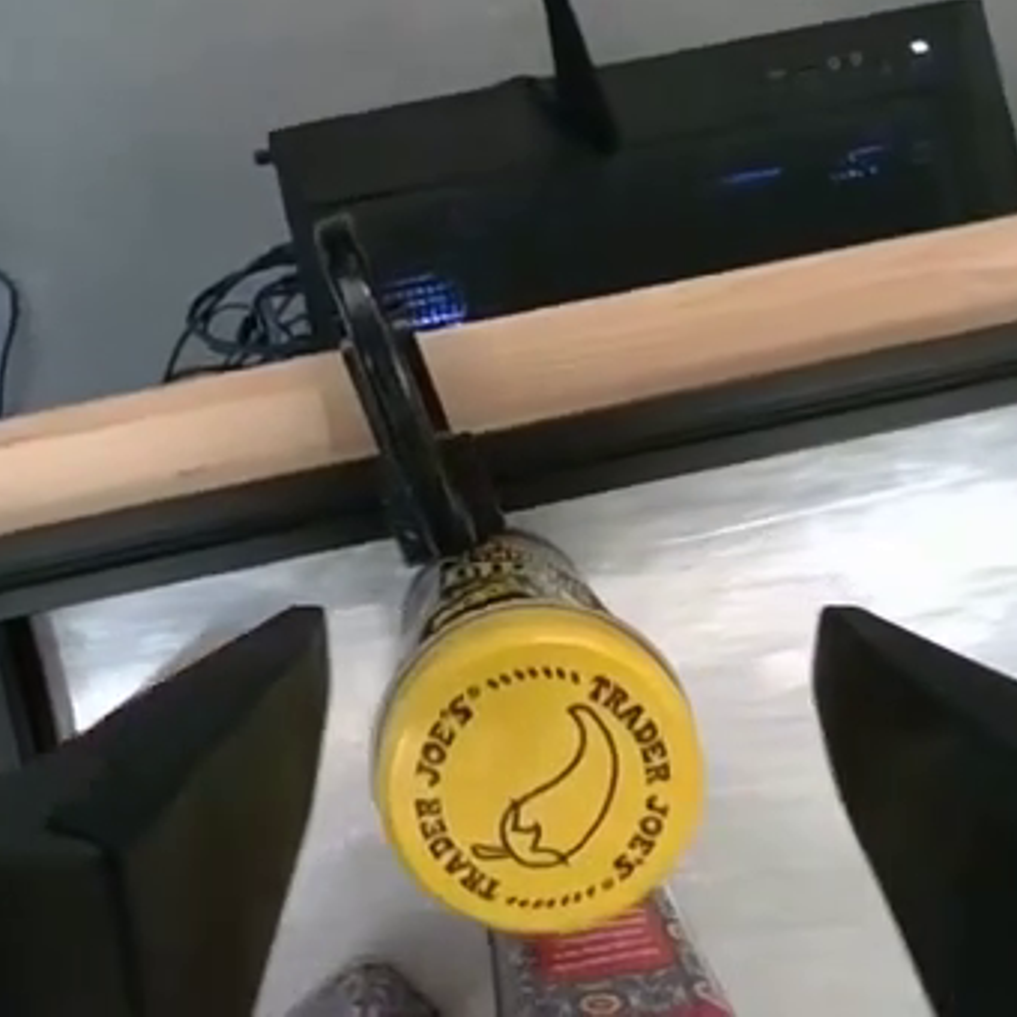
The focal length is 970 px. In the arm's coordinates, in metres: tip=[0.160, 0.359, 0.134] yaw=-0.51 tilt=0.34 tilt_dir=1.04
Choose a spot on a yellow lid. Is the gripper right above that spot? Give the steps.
Yellow lid: at (536, 749)
Where the gripper would land: (566, 623)
Gap right in the picture ~ -0.004 m
Gap up in the picture ~ -0.018 m
Picture right, in the arm's axes = (cos(yaw), sin(yaw)) = (cos(-0.51), sin(-0.51)) = (0.873, -0.488)
Picture up, in the arm's axes = (-sin(yaw), cos(yaw)) = (0.488, 0.873)
Move = gap right * picture right + gap up * picture up = -0.004 * (0.873, -0.488) + (-0.018) * (0.488, 0.873) = (-0.012, -0.014) m
Goal = tip + move = (0.160, 0.359) + (-0.012, -0.014) = (0.148, 0.345) m
Length of the move = sqrt((-0.012)**2 + (-0.014)**2) = 0.018 m
Lined up (within 0.02 m)? 0.018 < 0.02, so yes
